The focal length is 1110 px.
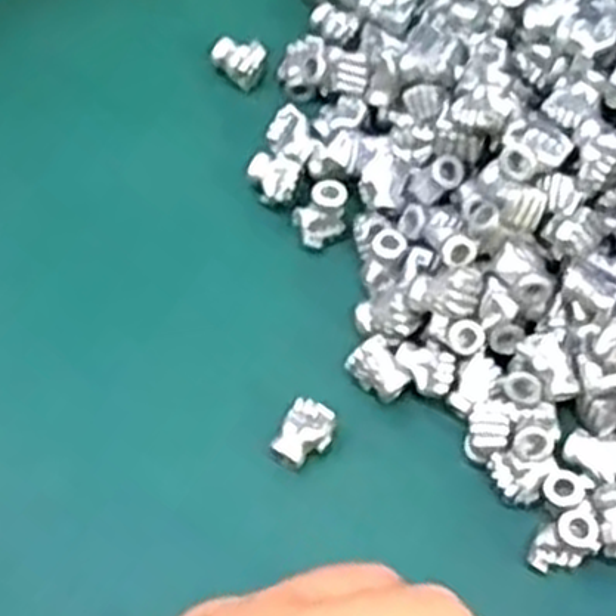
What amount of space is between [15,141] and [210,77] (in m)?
0.064

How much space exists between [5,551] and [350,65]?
0.560ft

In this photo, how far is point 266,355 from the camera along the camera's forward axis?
312 mm

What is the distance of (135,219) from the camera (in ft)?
1.116

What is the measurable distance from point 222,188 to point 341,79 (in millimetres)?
49

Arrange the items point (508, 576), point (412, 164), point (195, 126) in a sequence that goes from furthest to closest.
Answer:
point (195, 126)
point (412, 164)
point (508, 576)

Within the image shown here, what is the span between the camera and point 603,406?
0.929 ft

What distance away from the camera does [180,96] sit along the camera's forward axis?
0.357 meters

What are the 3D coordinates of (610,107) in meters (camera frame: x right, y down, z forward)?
(0.079, -0.052, 0.288)

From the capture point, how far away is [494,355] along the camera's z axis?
0.294 m

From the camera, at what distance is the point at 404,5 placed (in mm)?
343

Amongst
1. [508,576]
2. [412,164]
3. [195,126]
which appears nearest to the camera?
[508,576]

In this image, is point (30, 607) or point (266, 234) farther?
point (266, 234)

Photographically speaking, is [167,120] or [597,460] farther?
[167,120]

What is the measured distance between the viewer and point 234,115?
0.351m

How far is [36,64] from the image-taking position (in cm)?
36.9

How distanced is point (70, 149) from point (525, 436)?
0.555 ft

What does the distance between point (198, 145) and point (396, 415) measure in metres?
0.111

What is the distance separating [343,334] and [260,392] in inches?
1.09

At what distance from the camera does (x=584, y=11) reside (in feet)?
0.974

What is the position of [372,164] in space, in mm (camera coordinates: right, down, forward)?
(18, -40, 314)

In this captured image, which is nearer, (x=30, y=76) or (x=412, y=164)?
(x=412, y=164)

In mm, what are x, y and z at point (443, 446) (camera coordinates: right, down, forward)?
(36, 37, 292)
